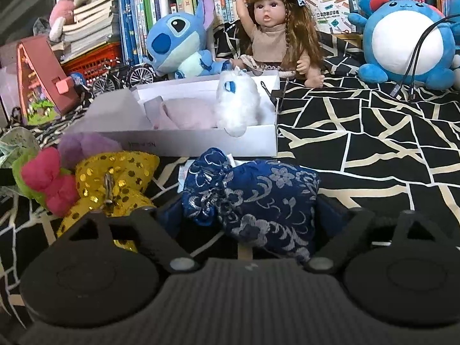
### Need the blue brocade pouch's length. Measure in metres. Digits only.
0.083

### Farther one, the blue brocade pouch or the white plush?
white plush

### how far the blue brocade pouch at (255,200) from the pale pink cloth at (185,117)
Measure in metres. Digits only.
0.151

